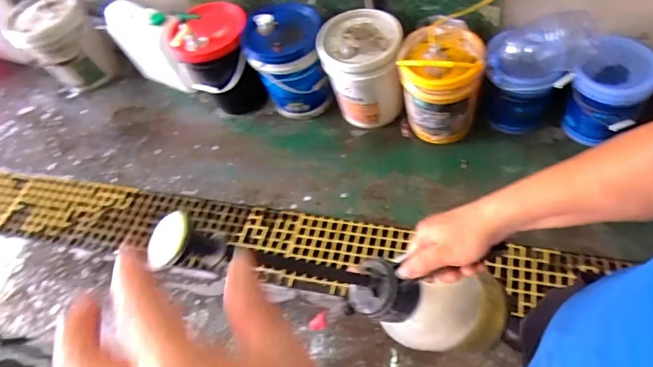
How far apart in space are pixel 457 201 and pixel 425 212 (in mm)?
135

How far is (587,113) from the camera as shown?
5.134 ft

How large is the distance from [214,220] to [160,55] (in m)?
0.762

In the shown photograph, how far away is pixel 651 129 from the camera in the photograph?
1.353ft

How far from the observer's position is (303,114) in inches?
78.14

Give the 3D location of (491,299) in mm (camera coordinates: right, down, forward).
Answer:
(235, 164, 620)

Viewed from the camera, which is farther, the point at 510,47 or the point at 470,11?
the point at 470,11

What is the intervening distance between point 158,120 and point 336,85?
82.6cm

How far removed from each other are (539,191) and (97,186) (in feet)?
6.357

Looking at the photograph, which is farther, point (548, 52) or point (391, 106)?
point (391, 106)

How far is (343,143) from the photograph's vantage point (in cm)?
190.5

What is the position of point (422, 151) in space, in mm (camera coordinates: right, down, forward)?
(403, -133, 1824)

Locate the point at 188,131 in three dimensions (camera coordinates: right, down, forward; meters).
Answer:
(-0.587, -0.230, 2.059)

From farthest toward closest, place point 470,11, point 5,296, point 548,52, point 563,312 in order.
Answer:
point 5,296
point 470,11
point 548,52
point 563,312

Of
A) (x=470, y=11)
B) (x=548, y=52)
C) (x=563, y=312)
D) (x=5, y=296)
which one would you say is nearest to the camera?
(x=563, y=312)

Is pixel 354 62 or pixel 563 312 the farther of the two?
pixel 354 62

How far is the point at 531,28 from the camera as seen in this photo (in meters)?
1.419

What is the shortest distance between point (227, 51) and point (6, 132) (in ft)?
4.100

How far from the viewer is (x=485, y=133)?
1820 mm

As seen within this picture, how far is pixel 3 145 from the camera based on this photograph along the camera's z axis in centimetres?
225.9

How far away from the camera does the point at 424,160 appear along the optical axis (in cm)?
180.6

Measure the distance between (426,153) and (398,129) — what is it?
0.624 feet

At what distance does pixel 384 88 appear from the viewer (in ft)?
5.684
